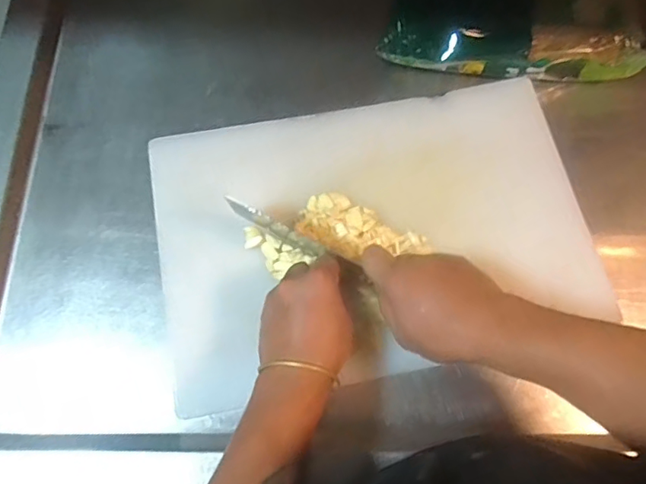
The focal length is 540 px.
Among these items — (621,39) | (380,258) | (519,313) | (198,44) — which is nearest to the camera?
(519,313)

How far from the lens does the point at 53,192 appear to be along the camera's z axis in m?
0.60

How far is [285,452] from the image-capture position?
395mm

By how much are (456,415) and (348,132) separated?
0.32m

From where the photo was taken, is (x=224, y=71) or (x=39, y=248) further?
(x=224, y=71)

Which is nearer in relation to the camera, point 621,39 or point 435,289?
point 435,289

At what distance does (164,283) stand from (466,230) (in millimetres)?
325

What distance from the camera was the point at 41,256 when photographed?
0.57m

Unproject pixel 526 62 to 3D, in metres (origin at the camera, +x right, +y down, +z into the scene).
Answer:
(0.239, -0.210, 0.620)

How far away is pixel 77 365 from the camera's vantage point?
0.55 metres

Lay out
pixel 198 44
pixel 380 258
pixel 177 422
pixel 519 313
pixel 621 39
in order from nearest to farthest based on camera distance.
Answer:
1. pixel 519 313
2. pixel 380 258
3. pixel 177 422
4. pixel 621 39
5. pixel 198 44

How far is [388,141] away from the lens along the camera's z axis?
59.5cm

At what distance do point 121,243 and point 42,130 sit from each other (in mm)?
169

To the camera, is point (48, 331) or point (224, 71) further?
point (224, 71)

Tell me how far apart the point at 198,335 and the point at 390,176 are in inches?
10.47

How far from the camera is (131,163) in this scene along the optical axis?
60.9 cm

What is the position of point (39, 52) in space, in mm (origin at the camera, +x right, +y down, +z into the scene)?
(-345, -231, 656)

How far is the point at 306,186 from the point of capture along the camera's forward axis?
0.59m

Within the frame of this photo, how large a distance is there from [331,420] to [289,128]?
1.010ft

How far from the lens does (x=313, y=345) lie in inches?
17.72

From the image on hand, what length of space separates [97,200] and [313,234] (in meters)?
0.24

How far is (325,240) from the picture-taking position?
0.56 m

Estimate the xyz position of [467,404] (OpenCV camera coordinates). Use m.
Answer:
(0.141, 0.158, 0.528)
